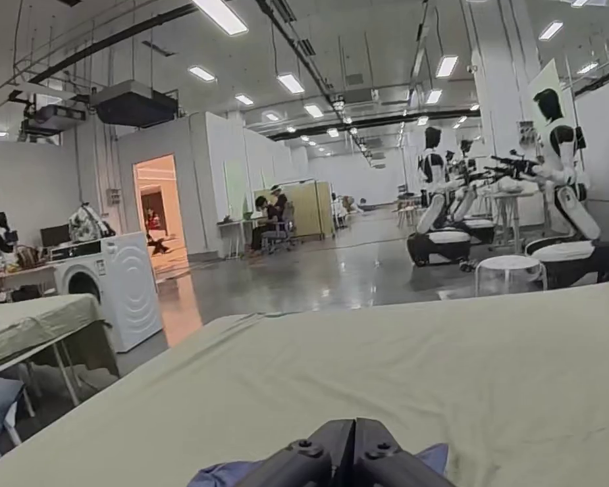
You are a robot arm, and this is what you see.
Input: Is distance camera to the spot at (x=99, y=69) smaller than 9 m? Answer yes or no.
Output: Yes
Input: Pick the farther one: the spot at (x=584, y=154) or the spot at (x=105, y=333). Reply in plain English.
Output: Farther: the spot at (x=584, y=154)
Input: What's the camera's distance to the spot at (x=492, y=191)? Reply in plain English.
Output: Its depth is about 4.16 m.
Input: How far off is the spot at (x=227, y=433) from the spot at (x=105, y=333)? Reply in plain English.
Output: Estimated: 1.54 m.
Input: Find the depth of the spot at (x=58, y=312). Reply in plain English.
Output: The camera is 1.54 m from the spot at (x=58, y=312).
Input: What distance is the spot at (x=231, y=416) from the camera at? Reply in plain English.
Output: It's about 0.65 m away.
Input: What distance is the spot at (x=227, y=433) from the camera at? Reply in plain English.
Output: The depth is 0.59 m.
